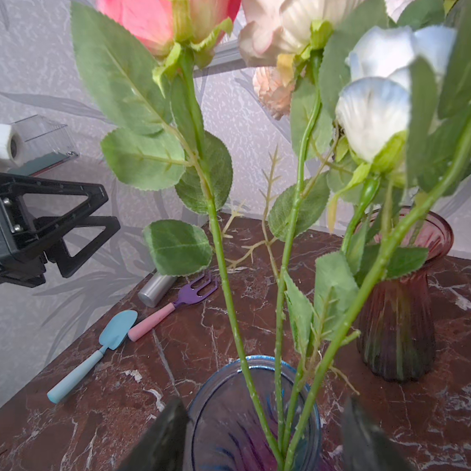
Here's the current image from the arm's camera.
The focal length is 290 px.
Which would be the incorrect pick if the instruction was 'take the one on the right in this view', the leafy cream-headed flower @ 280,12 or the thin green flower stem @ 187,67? the thin green flower stem
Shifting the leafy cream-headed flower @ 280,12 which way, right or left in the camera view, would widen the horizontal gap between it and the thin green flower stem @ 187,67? right
